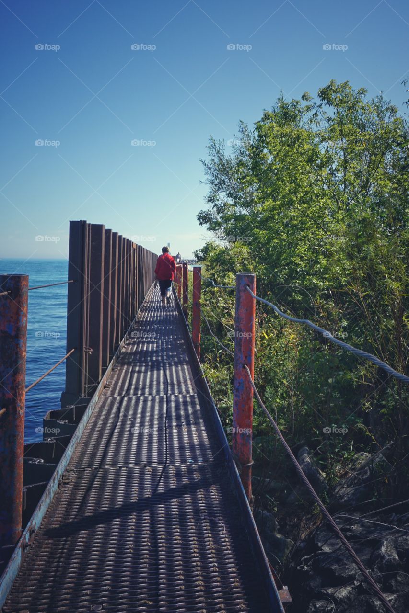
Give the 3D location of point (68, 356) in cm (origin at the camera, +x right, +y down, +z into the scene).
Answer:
(-145, 53, 489)

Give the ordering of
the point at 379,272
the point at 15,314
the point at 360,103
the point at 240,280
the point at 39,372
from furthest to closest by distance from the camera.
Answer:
1. the point at 39,372
2. the point at 360,103
3. the point at 379,272
4. the point at 240,280
5. the point at 15,314

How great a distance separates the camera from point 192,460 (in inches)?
132

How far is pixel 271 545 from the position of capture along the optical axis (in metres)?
4.27

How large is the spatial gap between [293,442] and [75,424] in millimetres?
2934

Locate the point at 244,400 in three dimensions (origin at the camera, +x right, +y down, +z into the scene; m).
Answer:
(0.27, 0.63, 3.08)

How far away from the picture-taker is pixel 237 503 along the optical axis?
9.05 feet

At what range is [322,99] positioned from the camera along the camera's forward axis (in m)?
13.9

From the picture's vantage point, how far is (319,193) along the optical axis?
10586mm

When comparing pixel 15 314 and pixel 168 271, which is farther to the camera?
pixel 168 271

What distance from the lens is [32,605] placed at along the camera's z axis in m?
1.92

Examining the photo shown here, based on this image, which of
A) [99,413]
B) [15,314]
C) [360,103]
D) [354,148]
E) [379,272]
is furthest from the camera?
[360,103]

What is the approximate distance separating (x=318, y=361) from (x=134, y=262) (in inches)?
323

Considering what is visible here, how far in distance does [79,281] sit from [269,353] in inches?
109

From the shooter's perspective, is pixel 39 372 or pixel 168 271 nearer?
pixel 168 271

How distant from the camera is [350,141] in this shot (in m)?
12.0

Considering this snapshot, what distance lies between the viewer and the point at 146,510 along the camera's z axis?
267cm

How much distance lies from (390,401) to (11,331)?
4.06 metres

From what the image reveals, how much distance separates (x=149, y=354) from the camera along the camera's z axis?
7191 mm

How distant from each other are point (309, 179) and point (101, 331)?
7374mm

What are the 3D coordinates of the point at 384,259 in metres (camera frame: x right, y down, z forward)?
(2.02, -0.53, 5.10)

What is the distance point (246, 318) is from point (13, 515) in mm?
1740

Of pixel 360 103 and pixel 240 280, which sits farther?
pixel 360 103
